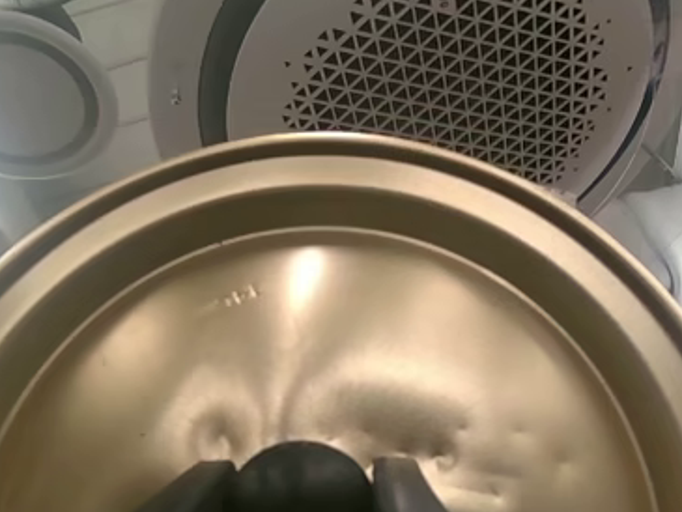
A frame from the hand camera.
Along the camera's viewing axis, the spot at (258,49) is 3.8 feet out.
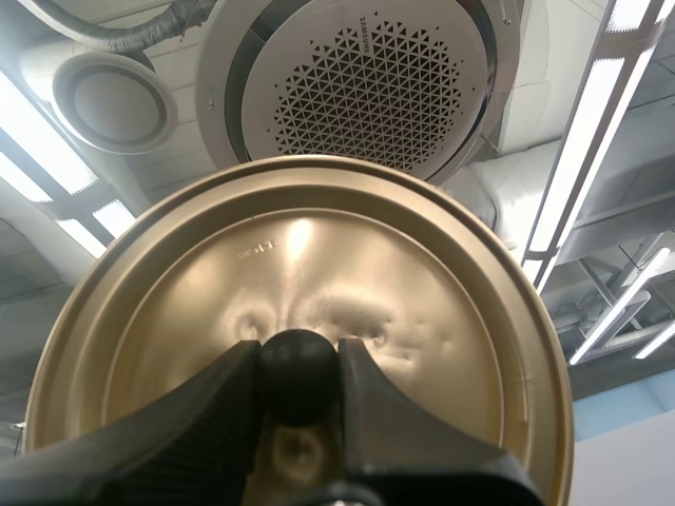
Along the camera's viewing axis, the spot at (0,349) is 7.8 feet out.
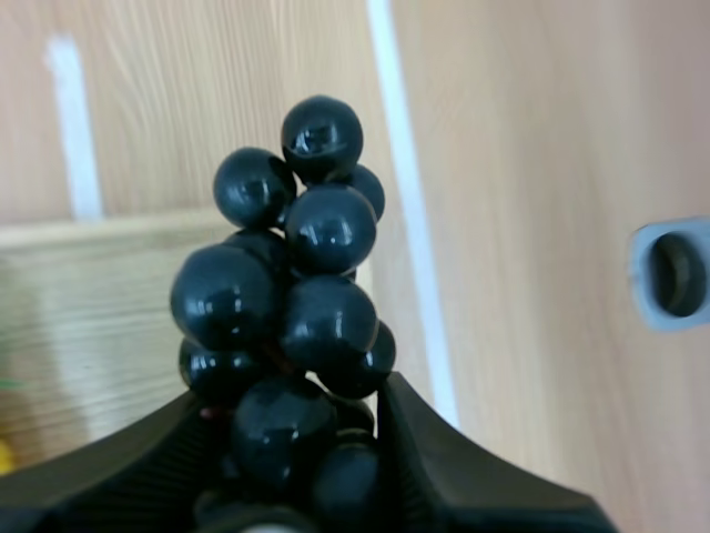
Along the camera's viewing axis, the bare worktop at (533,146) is 0.9 feet out.
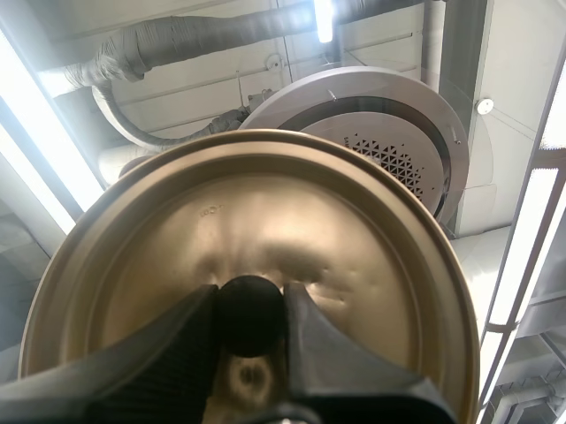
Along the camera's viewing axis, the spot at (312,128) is 3.8 feet out.
